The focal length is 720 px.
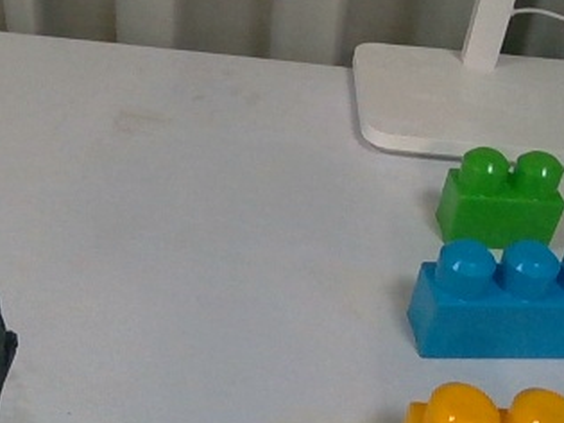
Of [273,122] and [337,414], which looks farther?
[273,122]

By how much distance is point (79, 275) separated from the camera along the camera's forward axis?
39.7 cm

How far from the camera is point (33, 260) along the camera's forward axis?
40.3 cm

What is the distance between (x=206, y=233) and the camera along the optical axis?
1.436ft

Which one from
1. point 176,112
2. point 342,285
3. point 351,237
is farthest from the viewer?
point 176,112

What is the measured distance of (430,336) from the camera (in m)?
0.362

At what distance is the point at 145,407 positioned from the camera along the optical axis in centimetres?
32.8

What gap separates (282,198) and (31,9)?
352 mm

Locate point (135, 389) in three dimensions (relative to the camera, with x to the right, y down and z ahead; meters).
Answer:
(-0.070, 0.084, 0.336)

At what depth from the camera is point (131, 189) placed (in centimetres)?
47.0

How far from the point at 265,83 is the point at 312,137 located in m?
0.099

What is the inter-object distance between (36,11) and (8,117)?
179mm

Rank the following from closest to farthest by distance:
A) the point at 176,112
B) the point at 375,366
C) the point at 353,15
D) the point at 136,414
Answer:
the point at 136,414 < the point at 375,366 < the point at 176,112 < the point at 353,15

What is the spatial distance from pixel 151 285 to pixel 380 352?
0.128m

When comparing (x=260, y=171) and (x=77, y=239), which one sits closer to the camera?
(x=77, y=239)

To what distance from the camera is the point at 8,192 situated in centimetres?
45.4

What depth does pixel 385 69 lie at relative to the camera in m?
0.610

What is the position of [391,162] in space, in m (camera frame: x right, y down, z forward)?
(0.079, -0.036, 0.529)

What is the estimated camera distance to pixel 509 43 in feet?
2.235

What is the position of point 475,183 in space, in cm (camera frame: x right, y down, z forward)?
(11.2, -1.7, 42.6)

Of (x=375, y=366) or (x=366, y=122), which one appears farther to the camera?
(x=366, y=122)

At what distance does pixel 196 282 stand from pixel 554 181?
0.215 m

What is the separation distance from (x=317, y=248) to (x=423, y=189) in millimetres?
106
